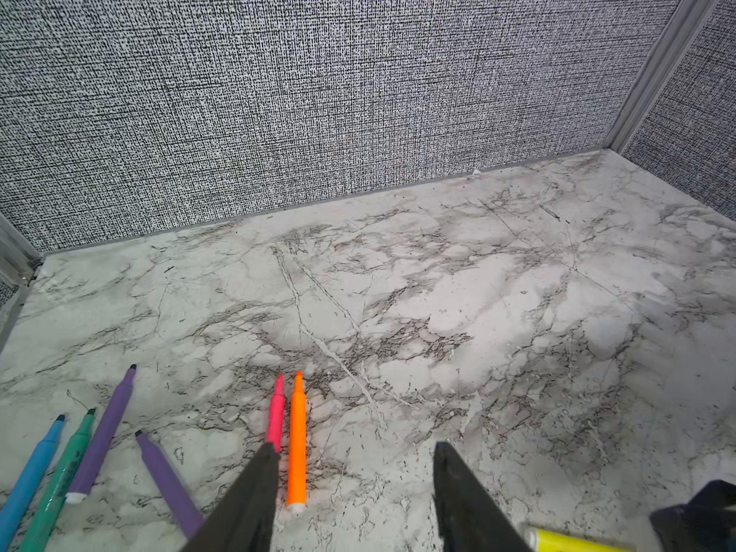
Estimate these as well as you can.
Is the teal pen at [65, 472] leftward or rightward of the gripper? Use a full sentence.
To center on the teal pen at [65, 472], the arm must translate left.

Which direction along each gripper axis, and how far, to get the fingertips on the blue pen at [29, 478], in meters? Use a full sentence.
Your fingertips get to the blue pen at [29, 478] if you move the hand 0.285 m to the left, 0.179 m down and 0.107 m forward.

Is the uncapped orange pen at [296, 444] left or right of the robot hand? Use a full sentence.
Compared with the jaws, the uncapped orange pen at [296, 444] is off to the left.

Which way, and how far, should the hand shift sideways to be centered on the pink pen at [276, 416], in meters? Use a full sentence.
In the left-right direction, the pink pen at [276, 416] is displaced from the claw by 0.075 m to the left.

Measured only along the gripper's pointing direction, how far away from the fingertips is the teal pen at [65, 472], in meters? Use a full sentence.
Depth-wise, along the approach, the teal pen at [65, 472] lies in front of the fingers by 0.111 m.

How far is the pink pen at [276, 416] from where the picture was taken, in meters? Use a full sentence.
The range from the camera to the pink pen at [276, 416] is 0.306 m.

